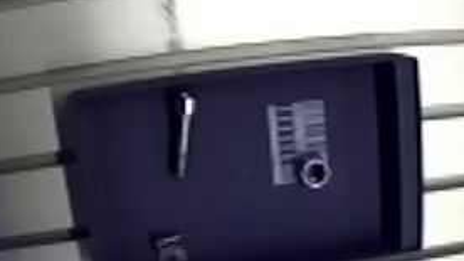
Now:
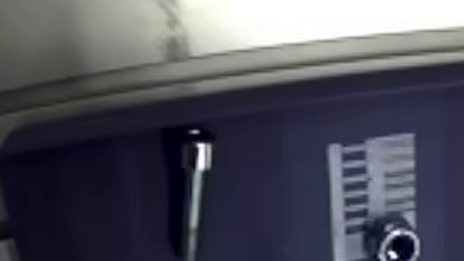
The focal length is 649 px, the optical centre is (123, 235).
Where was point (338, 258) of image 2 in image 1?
[277, 181]
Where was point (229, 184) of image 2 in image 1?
[206, 130]
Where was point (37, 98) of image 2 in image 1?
[89, 73]
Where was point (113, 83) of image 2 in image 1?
[136, 65]
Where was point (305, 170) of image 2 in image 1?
[253, 122]
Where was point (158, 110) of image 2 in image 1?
[164, 79]
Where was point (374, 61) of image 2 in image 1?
[297, 55]
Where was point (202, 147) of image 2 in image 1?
[189, 100]
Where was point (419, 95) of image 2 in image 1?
[326, 75]
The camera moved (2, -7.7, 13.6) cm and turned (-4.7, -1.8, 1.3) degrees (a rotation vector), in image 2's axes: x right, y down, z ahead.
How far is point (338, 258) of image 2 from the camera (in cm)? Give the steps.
Same point in image 1: (277, 181)
Lens distortion: too large to triangulate
Depth by eye ≈ 25.0 cm
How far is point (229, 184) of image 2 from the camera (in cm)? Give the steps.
Same point in image 1: (206, 130)
Lens distortion: small
With the camera's turn undone = (206, 130) rotated by (4.7, 1.8, -1.3) degrees = (225, 72)
Disparity in y = 72 − 184 = -112 px
Pixels from centre = 72 − 235 = -163 px
Depth = (focal length × move down − pixels from centre × move ahead) / disparity = (649 × (-7.7) − (-163) × 13.6) / (-112) = (-4997.3 − (-2216.8)) / (-112) = -2780.5 / (-112) = 24.8 cm
